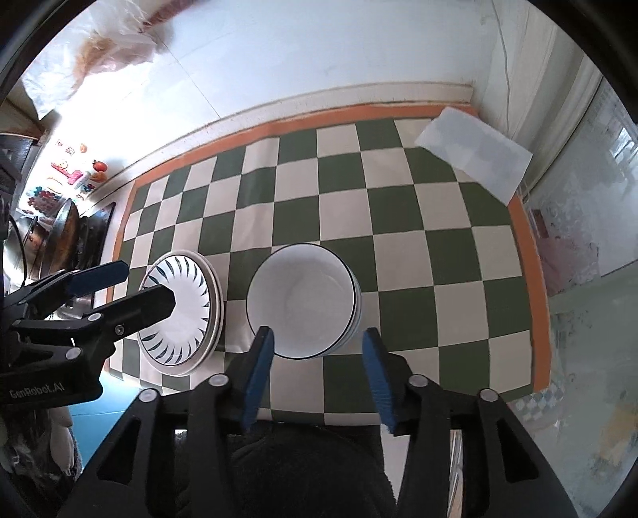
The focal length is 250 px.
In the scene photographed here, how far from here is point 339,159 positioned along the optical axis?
15.42 inches

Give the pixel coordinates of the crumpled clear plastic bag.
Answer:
(107, 43)

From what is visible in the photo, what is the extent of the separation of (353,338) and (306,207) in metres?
0.210

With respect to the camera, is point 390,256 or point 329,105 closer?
point 390,256

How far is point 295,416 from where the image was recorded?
0.962ft

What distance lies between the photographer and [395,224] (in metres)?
0.337

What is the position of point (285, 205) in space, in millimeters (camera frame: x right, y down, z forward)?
(-53, -103, 389)

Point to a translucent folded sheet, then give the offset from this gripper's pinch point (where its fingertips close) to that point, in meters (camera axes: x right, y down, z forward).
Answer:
[474,155], offset (0.266, -0.230, 0.197)

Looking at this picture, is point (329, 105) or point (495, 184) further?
point (329, 105)

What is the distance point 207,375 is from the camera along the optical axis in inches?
13.27

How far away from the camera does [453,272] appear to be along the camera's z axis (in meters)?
0.300

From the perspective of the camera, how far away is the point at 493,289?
0.278 m

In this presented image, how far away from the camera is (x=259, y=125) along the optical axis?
1.533ft

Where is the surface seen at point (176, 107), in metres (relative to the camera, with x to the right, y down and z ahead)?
(-0.312, -0.356, 0.387)

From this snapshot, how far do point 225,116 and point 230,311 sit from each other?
16.62 inches

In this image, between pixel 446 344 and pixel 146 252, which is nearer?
pixel 446 344

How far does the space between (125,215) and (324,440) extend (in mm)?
706

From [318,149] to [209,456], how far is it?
0.452 metres

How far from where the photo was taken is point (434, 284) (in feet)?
0.992
